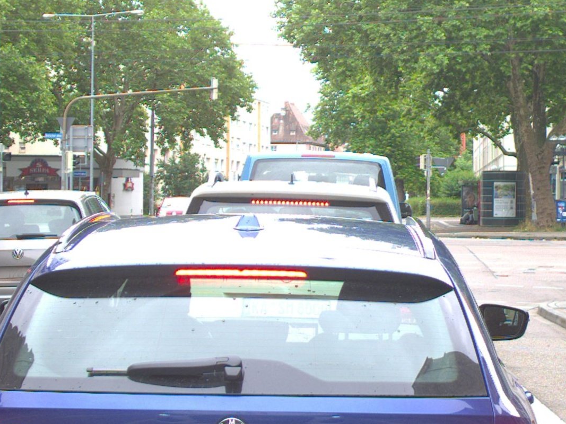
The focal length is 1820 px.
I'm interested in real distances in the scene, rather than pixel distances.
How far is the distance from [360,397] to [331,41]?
68.3 meters

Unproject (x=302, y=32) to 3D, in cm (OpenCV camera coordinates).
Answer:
(80, -729, 7425)

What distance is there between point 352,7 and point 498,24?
21.3 feet

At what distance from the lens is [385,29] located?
7026cm

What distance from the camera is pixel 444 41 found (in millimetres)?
68510

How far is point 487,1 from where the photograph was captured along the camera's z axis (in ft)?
229

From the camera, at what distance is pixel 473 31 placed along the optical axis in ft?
224

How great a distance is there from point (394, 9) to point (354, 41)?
320 centimetres

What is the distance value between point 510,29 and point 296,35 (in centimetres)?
981

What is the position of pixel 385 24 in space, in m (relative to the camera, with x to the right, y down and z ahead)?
(3.96, -7.23, 70.40)

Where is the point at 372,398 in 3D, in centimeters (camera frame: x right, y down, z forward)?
(22, 46, 446)

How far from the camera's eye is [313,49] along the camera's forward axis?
74.6 meters

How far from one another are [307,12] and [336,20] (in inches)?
70.6

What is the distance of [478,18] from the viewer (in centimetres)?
6925

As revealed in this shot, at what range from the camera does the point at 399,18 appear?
233ft

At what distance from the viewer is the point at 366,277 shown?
15.4 ft

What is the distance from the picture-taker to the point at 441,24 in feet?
224

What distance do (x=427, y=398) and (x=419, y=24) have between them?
216 feet
